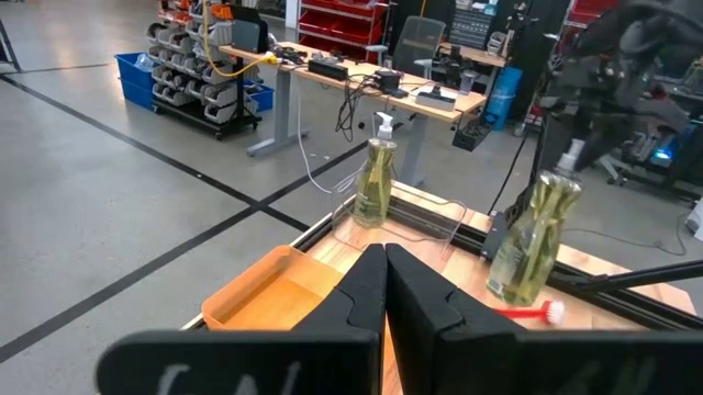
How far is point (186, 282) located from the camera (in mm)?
1680

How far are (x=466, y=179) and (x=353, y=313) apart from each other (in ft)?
10.244

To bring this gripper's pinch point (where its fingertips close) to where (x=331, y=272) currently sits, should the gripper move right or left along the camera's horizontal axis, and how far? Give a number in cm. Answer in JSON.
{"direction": "left", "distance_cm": 4.9}

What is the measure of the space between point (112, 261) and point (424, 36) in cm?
312.1

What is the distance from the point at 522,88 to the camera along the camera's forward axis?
4.109 metres

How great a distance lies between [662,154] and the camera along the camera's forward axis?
3.449 m

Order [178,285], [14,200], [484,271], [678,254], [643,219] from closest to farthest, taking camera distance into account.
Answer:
[484,271]
[178,285]
[14,200]
[678,254]
[643,219]

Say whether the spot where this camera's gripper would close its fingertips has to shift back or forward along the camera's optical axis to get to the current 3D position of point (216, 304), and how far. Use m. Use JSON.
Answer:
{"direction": "forward", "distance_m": 0.401}

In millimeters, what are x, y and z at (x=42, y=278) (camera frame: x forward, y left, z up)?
(1580, 1403, -349)

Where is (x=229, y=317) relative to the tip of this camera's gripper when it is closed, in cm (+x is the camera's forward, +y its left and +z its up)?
(43.2, 20.2, -16.0)

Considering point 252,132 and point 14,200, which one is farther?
point 252,132

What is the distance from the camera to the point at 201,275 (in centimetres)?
172.6

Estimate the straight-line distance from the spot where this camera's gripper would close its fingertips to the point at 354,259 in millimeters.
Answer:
608

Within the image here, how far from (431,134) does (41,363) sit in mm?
3461

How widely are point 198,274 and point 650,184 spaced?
4.085m

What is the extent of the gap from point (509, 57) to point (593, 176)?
153.0 cm

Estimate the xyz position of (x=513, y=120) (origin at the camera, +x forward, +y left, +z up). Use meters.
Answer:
(4.259, -1.915, 0.970)

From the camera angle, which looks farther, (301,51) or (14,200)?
(301,51)

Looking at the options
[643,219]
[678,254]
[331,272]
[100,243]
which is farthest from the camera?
[643,219]

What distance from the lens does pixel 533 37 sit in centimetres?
389.1

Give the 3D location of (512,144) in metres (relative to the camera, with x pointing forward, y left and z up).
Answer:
(3.950, -1.762, 0.629)

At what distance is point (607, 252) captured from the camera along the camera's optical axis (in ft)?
7.980

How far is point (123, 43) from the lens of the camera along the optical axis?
4793mm

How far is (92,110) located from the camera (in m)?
3.145

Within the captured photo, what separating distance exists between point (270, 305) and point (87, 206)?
2.036 metres

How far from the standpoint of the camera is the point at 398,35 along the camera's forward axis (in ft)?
15.784

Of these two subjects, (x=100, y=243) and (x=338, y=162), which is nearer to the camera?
(x=100, y=243)
